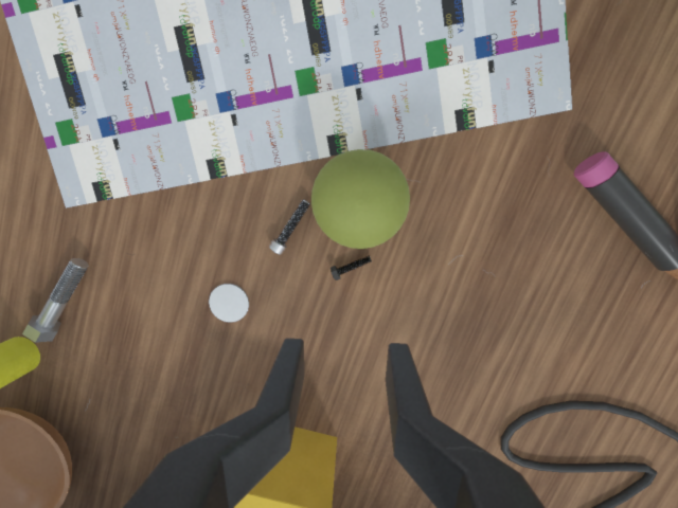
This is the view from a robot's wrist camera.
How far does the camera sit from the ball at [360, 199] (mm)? 160
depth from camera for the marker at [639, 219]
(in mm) 188
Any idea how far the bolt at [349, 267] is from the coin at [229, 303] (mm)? 78
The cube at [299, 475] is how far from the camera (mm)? 202
